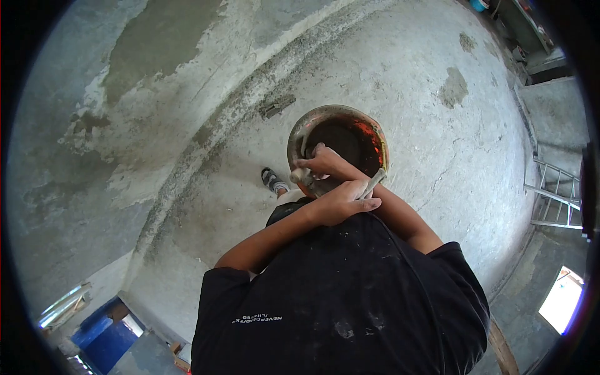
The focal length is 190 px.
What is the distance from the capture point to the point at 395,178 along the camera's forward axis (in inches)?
53.53

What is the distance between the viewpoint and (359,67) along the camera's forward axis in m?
1.219

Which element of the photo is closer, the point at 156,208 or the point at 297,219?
the point at 297,219

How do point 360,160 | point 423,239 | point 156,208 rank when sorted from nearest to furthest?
point 423,239 → point 360,160 → point 156,208

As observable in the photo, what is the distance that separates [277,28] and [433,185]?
166.3 cm

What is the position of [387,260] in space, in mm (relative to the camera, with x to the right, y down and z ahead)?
(131, 103, 254)

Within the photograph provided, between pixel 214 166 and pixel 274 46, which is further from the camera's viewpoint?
pixel 214 166

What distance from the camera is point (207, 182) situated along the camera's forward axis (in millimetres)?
1474

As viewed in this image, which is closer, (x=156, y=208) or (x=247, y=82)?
(x=247, y=82)

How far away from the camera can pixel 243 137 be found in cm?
140.7

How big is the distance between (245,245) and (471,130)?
78.63 inches

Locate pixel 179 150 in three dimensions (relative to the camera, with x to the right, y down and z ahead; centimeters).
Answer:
(-94.5, -32.1, 126.7)

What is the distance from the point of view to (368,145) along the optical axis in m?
0.599

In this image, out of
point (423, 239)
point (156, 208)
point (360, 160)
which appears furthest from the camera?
point (156, 208)

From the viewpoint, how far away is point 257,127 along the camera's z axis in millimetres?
1388

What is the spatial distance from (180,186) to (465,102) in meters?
2.711

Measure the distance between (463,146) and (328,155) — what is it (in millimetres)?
1622

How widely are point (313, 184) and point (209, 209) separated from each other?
1249 millimetres

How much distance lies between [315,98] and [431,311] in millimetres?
1421

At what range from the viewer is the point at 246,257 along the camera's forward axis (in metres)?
0.351

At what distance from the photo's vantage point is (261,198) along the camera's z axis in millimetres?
1477

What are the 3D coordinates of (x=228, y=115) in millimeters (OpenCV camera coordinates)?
(-543, -576, 1317)

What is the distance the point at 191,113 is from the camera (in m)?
1.066
